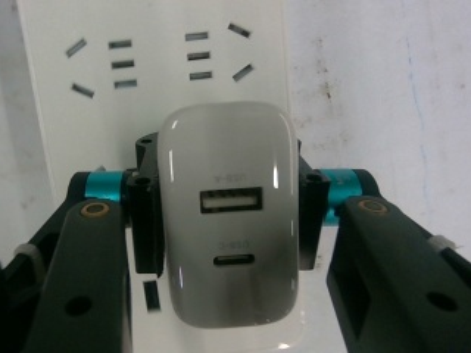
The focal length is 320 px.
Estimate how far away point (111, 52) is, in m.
0.10
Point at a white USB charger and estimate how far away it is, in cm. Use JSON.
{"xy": [231, 214], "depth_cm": 7.7}
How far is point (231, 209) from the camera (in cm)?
7.7
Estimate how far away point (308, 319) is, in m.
0.16
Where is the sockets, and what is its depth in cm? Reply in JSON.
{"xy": [121, 66], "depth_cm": 10.6}
